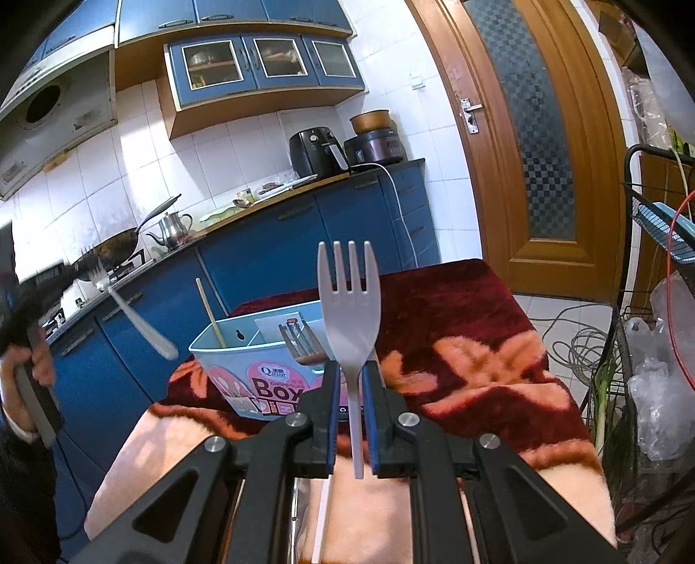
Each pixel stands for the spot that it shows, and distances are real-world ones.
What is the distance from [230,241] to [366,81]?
1328 mm

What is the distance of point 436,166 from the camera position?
1.291 meters

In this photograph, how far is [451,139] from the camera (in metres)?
1.133

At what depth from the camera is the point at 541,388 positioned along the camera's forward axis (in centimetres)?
19.1

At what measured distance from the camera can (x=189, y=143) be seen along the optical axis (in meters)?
0.963

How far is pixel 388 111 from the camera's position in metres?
1.182

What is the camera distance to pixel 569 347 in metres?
0.831

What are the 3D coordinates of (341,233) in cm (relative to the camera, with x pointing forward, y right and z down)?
(104.5, -2.9, -27.1)

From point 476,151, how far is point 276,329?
1.239m

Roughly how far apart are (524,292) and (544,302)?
0.424 ft

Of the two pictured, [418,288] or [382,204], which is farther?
[382,204]

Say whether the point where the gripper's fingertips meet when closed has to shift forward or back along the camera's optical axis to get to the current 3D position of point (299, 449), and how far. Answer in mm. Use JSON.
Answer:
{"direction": "back", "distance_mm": 60}

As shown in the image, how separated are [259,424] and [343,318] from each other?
21.5cm

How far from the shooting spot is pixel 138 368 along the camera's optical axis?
1.957ft

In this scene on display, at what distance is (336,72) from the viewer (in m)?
1.075

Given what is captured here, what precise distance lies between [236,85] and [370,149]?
0.757m

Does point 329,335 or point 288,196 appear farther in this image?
point 288,196

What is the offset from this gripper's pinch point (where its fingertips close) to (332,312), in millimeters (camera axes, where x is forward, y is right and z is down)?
(7, -9, -31)

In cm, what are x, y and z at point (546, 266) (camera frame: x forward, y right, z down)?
(105.3, 98.6, -17.5)

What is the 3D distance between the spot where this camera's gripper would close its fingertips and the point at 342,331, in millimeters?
22

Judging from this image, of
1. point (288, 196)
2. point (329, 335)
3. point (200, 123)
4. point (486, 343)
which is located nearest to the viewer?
point (329, 335)

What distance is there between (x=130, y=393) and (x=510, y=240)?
1697 millimetres

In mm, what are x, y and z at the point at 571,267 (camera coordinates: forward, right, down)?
(955, 1089, -163)

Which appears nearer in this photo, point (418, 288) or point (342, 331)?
point (342, 331)

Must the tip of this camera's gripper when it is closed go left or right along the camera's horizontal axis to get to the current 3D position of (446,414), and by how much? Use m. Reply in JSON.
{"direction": "right", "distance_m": 0.087}

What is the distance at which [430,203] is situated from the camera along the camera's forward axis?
4.763ft

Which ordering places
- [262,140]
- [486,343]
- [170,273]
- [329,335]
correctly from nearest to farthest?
[329,335] → [486,343] → [170,273] → [262,140]
